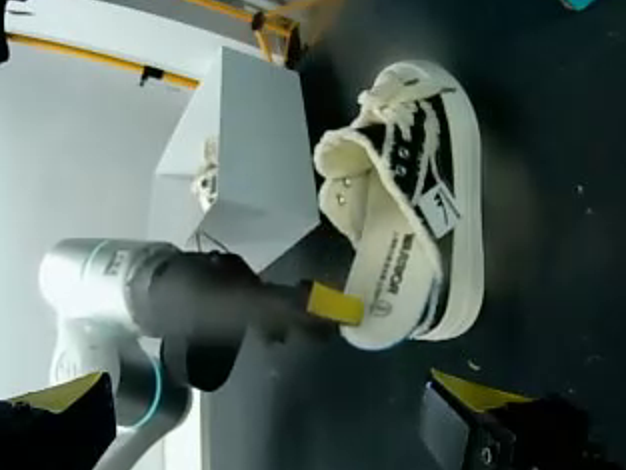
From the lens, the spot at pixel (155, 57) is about 86 inches away.
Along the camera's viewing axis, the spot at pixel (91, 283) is 15 inches out.
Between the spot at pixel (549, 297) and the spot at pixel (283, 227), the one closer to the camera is the spot at pixel (549, 297).
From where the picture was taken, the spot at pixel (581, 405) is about 9 inches away.
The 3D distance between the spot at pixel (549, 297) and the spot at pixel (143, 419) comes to 16 inches.
